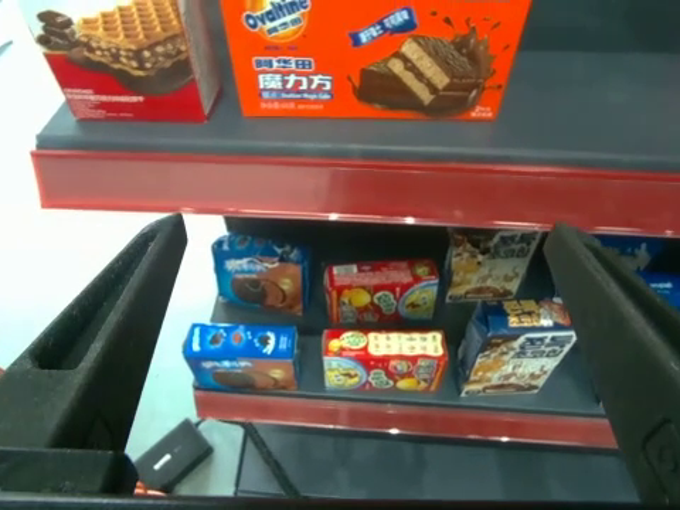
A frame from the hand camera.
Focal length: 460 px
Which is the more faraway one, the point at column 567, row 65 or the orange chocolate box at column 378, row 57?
That would be the point at column 567, row 65.
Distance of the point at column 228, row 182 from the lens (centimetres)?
Its depth is about 29.8 cm.
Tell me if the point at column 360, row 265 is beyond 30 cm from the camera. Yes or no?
yes
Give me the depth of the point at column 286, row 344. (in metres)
Somewhere near 0.558 m.
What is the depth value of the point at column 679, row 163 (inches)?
Approximately 11.5 in.
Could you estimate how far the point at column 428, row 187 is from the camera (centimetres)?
The depth is 29.2 cm.
